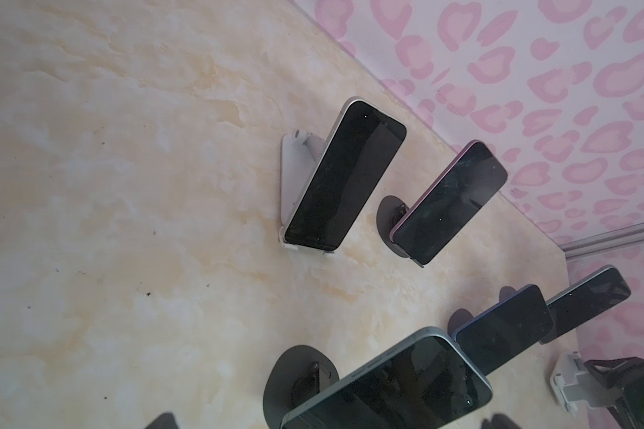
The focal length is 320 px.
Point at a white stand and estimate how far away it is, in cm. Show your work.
Position in the image: (576, 387)
Edges: (563, 405), (592, 375)
Size in the image = sqrt((592 - 563)^2 + (405 - 375)^2) = 42 px
True size ≈ 7.1 cm
Depth = focal length * true size / size in the image = 320 * 7.1 / 42 = 54.1 cm
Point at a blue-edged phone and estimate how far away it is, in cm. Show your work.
Position in the image: (515, 324)
Edges: (492, 307), (520, 352)
Size in the image = sqrt((520 - 492)^2 + (352 - 307)^2) = 53 px
True size ≈ 7.2 cm
Depth = focal length * true size / size in the image = 320 * 7.2 / 53 = 43.5 cm
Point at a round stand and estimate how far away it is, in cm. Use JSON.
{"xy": [304, 371], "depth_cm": 32.0}
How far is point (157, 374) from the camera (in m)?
0.248
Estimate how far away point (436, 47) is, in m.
0.500
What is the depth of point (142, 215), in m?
0.271
